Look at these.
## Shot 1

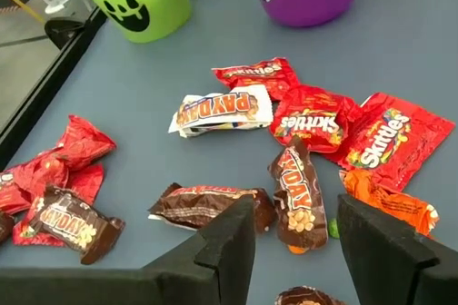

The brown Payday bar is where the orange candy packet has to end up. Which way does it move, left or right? Left
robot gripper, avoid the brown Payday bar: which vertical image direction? Up
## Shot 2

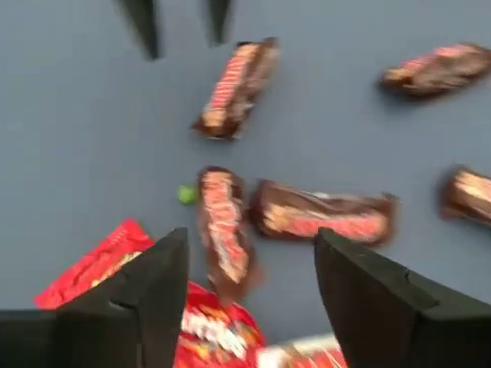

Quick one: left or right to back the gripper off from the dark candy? Left
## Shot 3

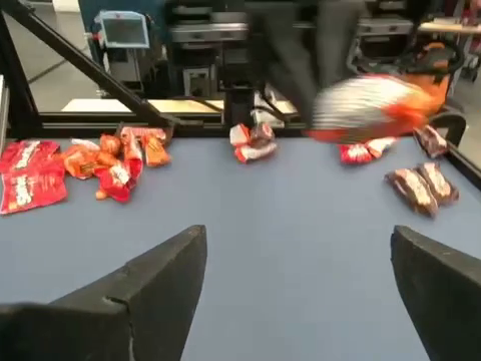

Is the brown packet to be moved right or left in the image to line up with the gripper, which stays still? Left
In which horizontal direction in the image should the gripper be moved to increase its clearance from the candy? Left
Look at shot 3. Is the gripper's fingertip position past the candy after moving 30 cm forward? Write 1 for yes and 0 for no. 0
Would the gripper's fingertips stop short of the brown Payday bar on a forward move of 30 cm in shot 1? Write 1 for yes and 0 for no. 0
